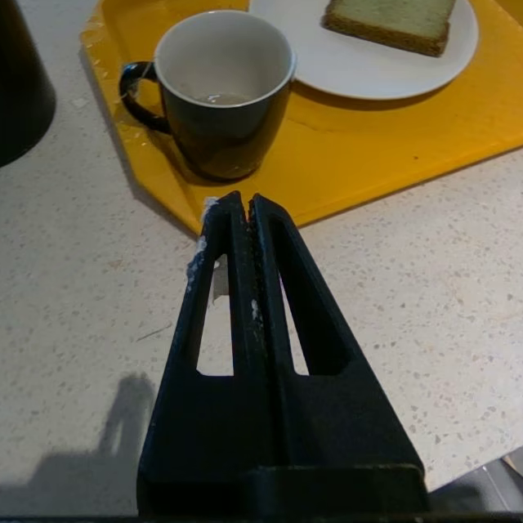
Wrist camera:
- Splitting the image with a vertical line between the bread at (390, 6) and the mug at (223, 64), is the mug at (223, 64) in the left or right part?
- Left.
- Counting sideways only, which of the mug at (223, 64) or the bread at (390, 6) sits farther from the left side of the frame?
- The bread.
